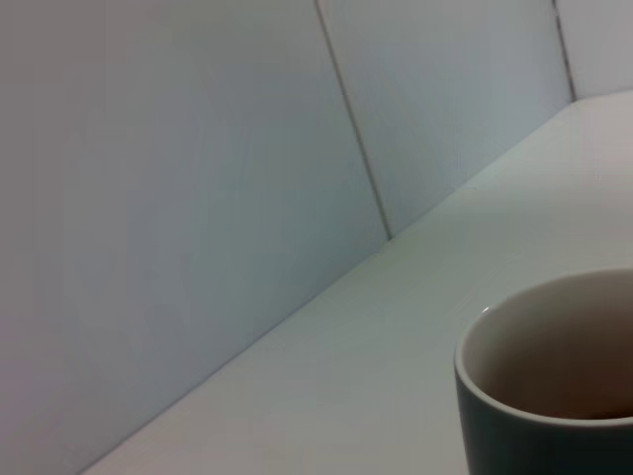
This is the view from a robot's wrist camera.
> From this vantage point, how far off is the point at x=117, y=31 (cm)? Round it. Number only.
38
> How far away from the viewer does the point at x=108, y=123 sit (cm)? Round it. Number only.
38
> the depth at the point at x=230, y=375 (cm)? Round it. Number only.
42
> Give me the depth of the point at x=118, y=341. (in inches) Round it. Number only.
15
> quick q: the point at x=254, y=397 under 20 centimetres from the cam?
no
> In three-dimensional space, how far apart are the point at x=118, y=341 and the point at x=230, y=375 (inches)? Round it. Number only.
3
